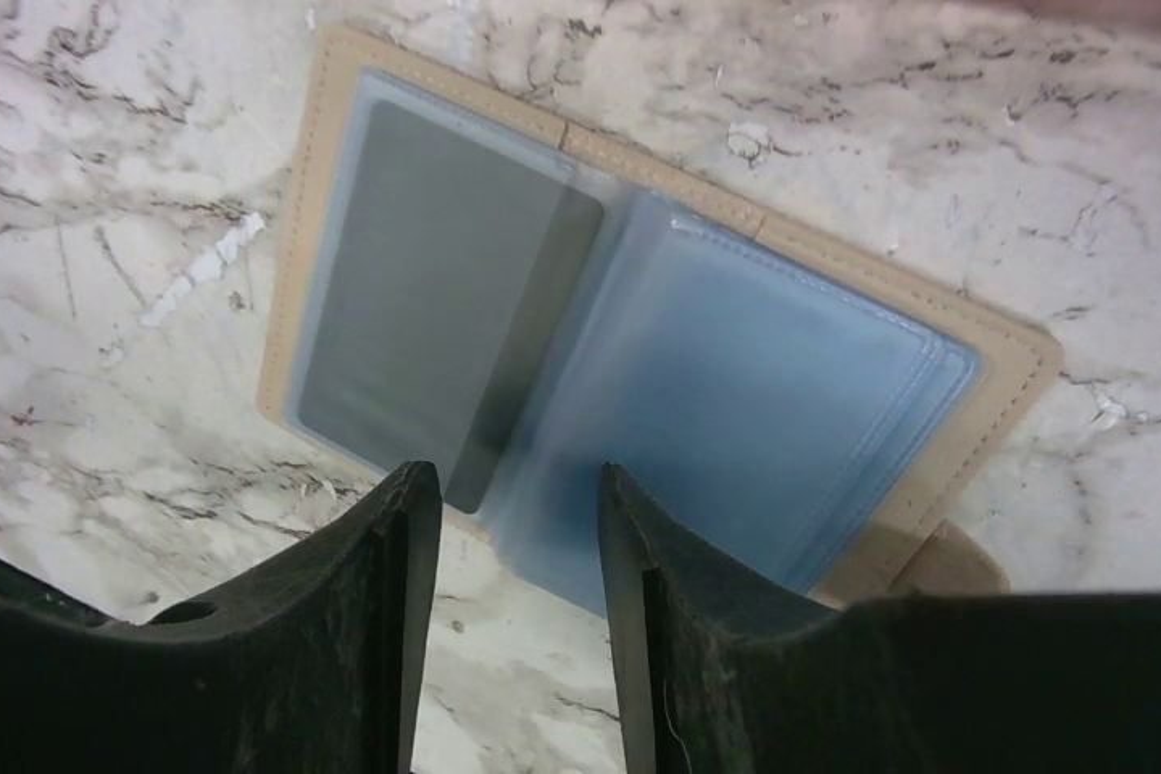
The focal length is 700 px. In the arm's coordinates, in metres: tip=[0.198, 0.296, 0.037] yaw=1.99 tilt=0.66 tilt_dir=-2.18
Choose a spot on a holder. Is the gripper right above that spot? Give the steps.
Holder: pixel (757, 389)
Where the gripper would land: (546, 449)
Error right in the picture ≈ 0.046 m
Error up in the picture ≈ 0.019 m
Picture right, in the arm's axes = (cos(yaw), sin(yaw)) = (cos(1.99), sin(1.99)) = (-0.407, 0.913)
Picture up, in the arm's axes = (-sin(yaw), cos(yaw)) = (-0.913, -0.407)
Move = error right × picture right + error up × picture up = 0.046 × (-0.407, 0.913) + 0.019 × (-0.913, -0.407) = (-0.036, 0.034) m
Goal = tip + move = (0.198, 0.296) + (-0.036, 0.034) = (0.162, 0.330) m
Length of the move = √((-0.036)² + 0.034²) = 0.050 m
Lined up (within 0.02 m)? 0.050 ≥ 0.02, so no
